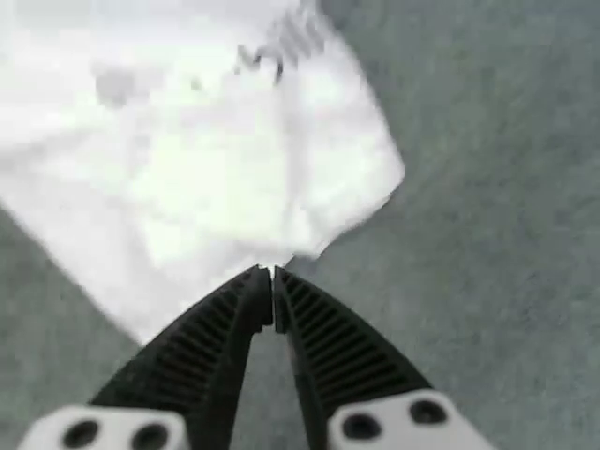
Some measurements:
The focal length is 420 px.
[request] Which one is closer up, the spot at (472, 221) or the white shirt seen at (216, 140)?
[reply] white shirt seen at (216, 140)
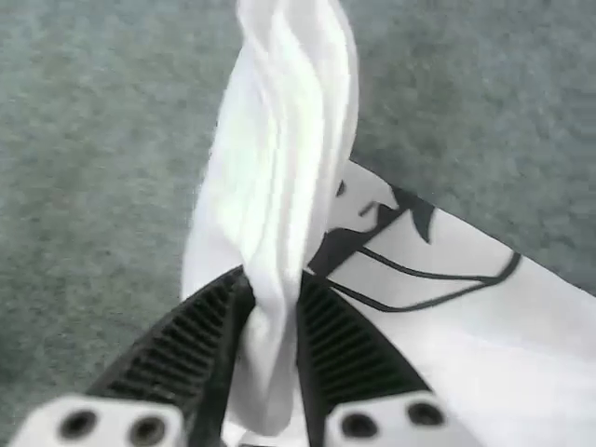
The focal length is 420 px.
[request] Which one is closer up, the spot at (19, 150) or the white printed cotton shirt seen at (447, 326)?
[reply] white printed cotton shirt seen at (447, 326)
